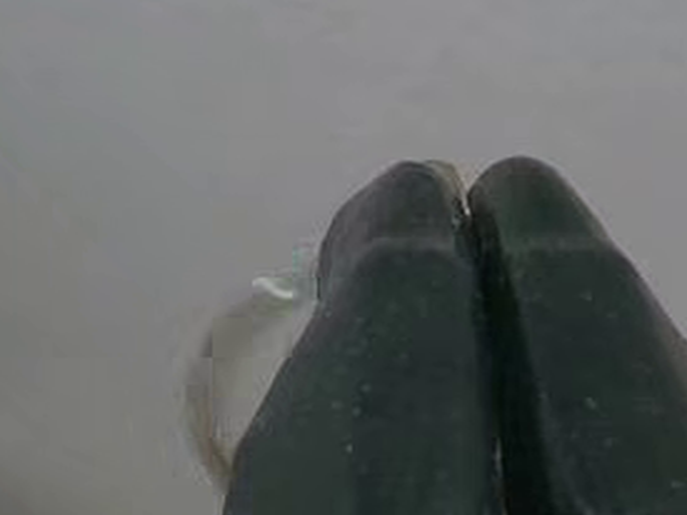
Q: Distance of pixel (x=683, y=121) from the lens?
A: ~13.7in.
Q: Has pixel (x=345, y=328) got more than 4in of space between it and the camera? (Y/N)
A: N.
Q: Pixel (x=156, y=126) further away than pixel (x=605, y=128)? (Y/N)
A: Y.
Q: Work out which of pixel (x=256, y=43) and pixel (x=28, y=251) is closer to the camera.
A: Pixel (x=256, y=43).
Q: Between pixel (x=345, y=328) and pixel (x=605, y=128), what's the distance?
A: ~12.4in.
